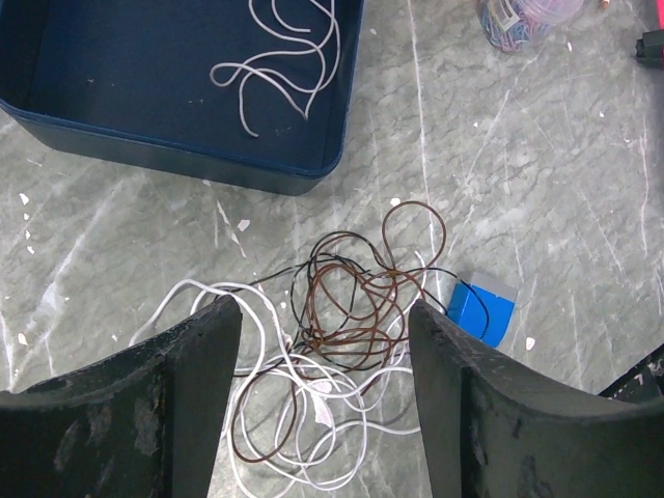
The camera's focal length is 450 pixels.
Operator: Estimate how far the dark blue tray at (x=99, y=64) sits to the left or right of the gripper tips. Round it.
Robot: 15 cm to the left
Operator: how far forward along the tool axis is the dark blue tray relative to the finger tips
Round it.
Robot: 18 cm
